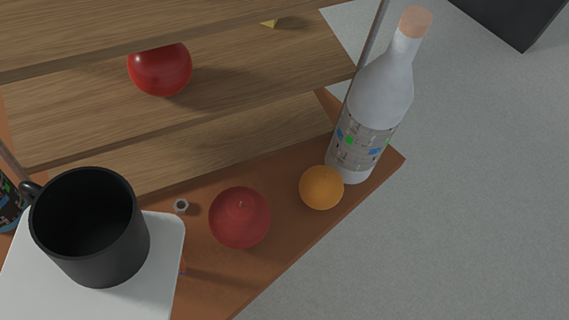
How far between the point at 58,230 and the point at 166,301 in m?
0.12

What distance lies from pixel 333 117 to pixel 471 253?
1.05m

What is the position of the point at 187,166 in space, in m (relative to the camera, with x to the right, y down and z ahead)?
(-0.142, 0.009, 0.672)

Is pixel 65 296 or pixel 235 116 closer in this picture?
pixel 65 296

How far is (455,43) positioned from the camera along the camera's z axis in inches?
81.59

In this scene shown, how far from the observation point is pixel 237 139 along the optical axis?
2.312 feet

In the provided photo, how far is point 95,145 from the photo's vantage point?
1.677 ft

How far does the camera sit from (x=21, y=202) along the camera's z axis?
1.985 feet

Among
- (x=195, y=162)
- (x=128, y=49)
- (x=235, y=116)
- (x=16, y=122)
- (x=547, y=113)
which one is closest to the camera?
(x=128, y=49)

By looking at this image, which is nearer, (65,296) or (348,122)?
(65,296)

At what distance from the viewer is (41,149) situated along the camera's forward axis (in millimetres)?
501

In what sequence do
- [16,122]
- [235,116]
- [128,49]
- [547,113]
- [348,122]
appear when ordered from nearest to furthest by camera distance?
[128,49], [16,122], [348,122], [235,116], [547,113]

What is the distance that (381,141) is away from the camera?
0.60 metres

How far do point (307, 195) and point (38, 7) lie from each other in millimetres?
386

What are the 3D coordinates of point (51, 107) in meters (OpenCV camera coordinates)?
(-0.268, -0.060, 0.529)

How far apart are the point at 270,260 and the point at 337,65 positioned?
279 millimetres

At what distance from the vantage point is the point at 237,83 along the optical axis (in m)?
0.58

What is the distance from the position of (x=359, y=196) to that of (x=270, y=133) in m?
0.17

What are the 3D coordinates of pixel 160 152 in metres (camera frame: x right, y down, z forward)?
(-0.181, -0.011, 0.678)

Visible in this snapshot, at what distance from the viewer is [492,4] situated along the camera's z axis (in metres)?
2.05

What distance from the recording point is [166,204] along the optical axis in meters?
0.65

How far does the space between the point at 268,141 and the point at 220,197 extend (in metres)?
0.15
